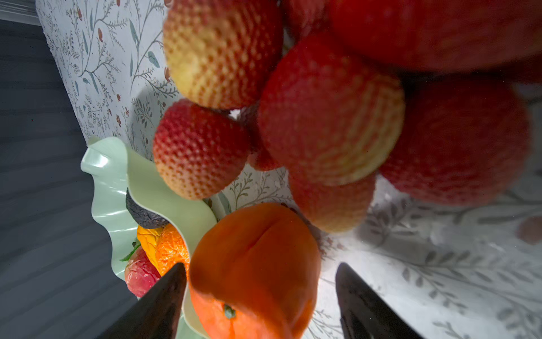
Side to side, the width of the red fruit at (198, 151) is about 3.2 centimeters.
